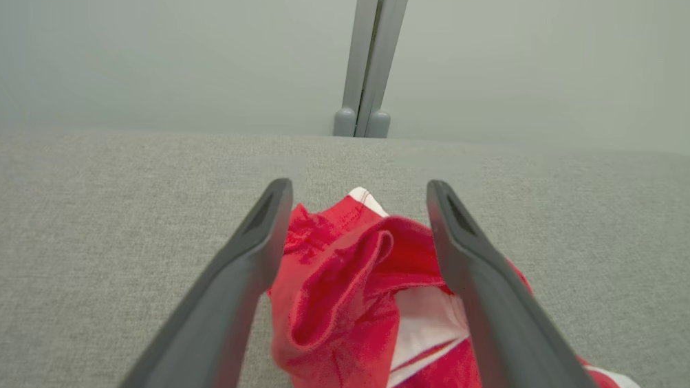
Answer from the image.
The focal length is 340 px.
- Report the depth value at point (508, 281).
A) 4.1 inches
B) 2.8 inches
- B
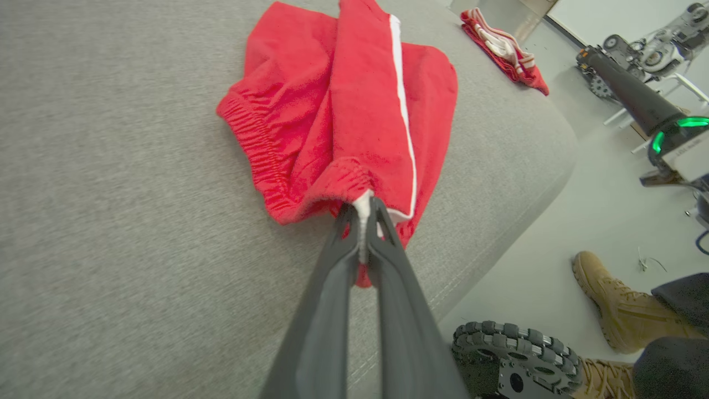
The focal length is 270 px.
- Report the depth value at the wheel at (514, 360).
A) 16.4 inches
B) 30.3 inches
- A
